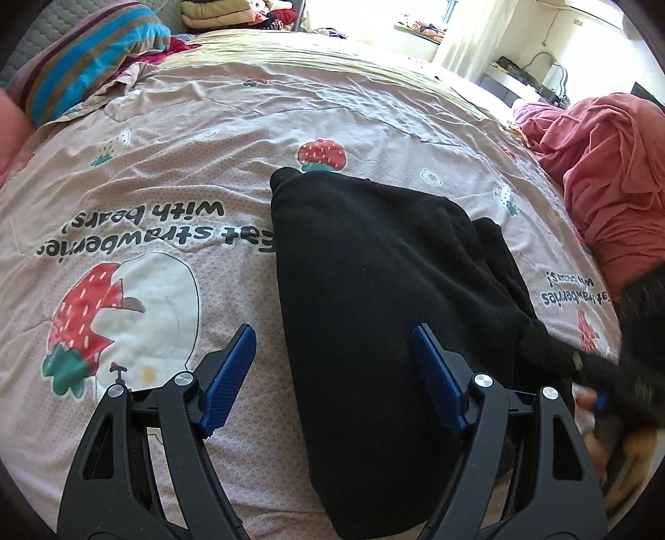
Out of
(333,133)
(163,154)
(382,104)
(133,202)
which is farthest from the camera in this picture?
(382,104)

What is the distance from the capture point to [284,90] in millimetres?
360

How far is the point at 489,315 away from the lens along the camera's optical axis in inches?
5.20

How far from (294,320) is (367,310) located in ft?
0.125

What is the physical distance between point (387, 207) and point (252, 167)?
0.147m

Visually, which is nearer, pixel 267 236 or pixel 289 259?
pixel 289 259

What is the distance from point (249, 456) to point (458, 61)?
3.048 metres

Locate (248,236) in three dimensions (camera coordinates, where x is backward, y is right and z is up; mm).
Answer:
(-198, -68, 23)

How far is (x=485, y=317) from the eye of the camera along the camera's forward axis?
5.17 inches

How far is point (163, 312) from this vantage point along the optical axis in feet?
0.483

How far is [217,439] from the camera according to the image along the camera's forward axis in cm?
11.2

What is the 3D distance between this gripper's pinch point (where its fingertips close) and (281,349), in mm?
45

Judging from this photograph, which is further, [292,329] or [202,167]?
[202,167]

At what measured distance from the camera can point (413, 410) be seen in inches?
3.98

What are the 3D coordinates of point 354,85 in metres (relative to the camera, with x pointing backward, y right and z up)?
(-0.438, 0.047, 0.375)

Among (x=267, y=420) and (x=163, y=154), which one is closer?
(x=267, y=420)

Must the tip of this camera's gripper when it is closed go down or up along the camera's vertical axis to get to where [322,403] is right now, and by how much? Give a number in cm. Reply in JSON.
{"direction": "down", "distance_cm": 3.1}

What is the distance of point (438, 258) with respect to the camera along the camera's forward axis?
0.161 m

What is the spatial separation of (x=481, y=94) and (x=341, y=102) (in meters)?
1.138

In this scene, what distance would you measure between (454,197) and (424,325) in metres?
0.247

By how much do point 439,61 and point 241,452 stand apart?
9.686 ft

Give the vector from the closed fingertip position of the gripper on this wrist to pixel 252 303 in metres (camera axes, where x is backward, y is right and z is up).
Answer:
(-0.037, -0.054, 0.009)

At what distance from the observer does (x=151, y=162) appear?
205mm

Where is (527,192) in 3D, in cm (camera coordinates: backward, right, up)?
(-36.5, 36.9, 13.7)

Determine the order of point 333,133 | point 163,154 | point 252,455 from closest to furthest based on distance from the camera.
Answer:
point 252,455
point 163,154
point 333,133

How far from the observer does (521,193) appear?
36.6 centimetres

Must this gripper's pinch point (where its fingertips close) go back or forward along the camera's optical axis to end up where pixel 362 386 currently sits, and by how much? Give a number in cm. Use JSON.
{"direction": "back", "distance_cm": 2.2}
